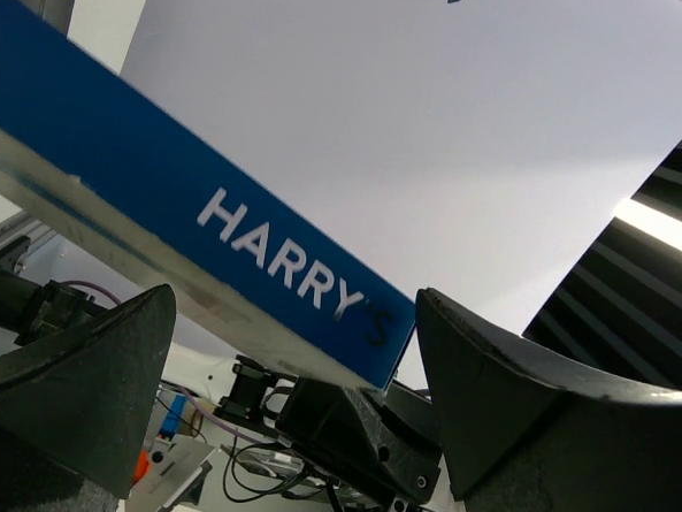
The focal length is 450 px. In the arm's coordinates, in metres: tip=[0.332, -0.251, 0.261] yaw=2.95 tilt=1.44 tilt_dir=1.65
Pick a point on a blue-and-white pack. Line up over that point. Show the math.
Blue-and-white pack: pixel (44, 125)
Where the gripper would land: (136, 229)
Offset right in the picture ≈ 0.021 m (measured parallel to the ground, though from here the point appears left of the landing spot)
Offset up in the picture ≈ 0.001 m
Picture right, in the arm's axes = (cos(yaw), sin(yaw)) = (cos(2.95), sin(2.95)) = (-0.982, 0.190)
Picture up, in the arm's axes = (-sin(yaw), cos(yaw)) = (-0.190, -0.982)
Move = offset right · picture right + offset up · picture up = 0.021 · (-0.982, 0.190) + 0.001 · (-0.190, -0.982) = (-0.021, 0.003) m
Goal = tip + move = (0.332, -0.251) + (-0.021, 0.003) = (0.311, -0.248) m
Distance to move = √((-0.021)² + 0.003²) = 0.021 m
Lined up before moving (within 0.02 m)? 0.021 ≥ 0.02, so no
